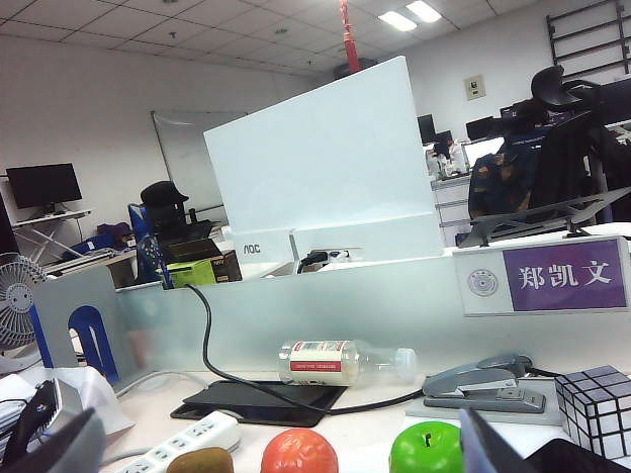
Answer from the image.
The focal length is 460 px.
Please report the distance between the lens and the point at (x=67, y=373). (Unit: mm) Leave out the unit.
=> 768
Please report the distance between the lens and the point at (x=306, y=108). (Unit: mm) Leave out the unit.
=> 833
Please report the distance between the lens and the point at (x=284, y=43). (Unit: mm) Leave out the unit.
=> 5393
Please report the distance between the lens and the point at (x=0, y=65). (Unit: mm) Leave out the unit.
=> 3677
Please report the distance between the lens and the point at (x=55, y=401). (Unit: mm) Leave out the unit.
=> 365
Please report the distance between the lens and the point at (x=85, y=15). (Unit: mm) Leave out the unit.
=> 3747
